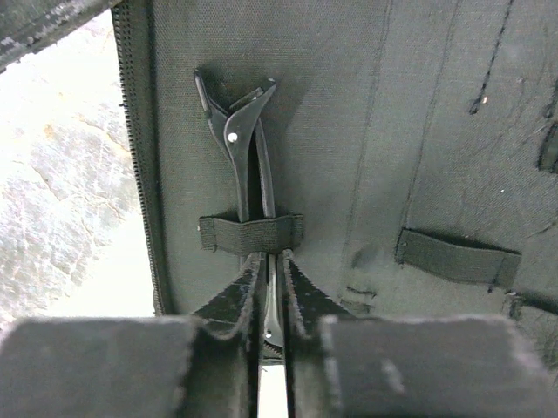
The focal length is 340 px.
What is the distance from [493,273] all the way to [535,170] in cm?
4.6

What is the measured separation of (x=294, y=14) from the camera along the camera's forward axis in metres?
0.122

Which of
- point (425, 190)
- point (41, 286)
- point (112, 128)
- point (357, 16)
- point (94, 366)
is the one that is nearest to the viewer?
point (94, 366)

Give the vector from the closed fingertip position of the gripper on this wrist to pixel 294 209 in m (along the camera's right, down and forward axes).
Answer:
(0.009, -0.021, 0.001)

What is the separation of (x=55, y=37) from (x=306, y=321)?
9.2 centimetres

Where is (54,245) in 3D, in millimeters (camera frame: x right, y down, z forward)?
(-154, 24, 233)

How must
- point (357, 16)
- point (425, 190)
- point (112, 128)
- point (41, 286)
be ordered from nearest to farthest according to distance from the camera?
point (357, 16) < point (425, 190) < point (112, 128) < point (41, 286)

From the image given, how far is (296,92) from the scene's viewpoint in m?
0.132

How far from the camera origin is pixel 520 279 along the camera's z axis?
0.468 feet

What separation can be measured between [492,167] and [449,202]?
2.1 centimetres

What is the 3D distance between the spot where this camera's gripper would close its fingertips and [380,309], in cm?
6.1

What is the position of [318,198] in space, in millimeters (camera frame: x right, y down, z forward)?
(18, -5, 149)

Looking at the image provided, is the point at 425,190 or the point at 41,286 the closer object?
the point at 425,190

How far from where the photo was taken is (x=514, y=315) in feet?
0.479

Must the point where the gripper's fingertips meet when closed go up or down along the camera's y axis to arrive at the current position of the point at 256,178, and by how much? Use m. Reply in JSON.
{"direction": "up", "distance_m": 0.034}

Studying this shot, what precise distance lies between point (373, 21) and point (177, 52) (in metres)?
0.073

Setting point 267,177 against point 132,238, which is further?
point 132,238

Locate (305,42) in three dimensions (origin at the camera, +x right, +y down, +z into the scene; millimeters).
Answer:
(10, -62, 125)

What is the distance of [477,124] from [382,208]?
0.050 metres

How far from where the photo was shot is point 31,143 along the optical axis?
226mm

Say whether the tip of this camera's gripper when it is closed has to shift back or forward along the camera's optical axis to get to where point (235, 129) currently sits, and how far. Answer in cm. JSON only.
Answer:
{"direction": "back", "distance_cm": 2.3}

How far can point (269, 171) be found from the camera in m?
0.137

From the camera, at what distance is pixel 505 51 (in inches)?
4.90

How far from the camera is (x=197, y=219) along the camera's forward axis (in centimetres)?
15.2

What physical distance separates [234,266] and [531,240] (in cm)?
12.8

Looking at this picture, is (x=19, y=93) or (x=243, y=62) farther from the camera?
(x=19, y=93)

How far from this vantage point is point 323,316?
0.261 feet
